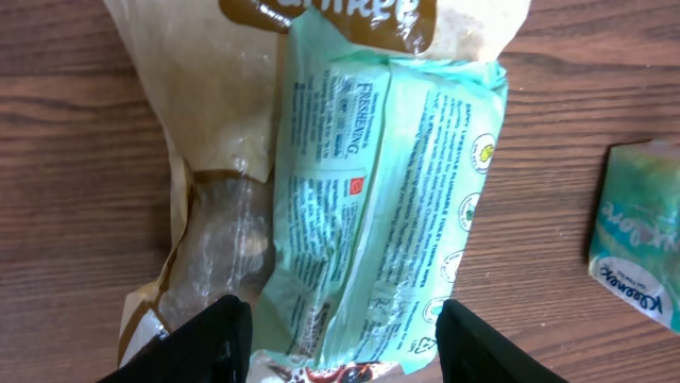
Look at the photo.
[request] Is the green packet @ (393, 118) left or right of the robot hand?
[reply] Confirmed: right.
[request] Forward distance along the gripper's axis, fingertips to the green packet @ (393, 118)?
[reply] 2.3 cm or so.
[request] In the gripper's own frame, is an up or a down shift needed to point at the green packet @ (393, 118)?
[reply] Go up.
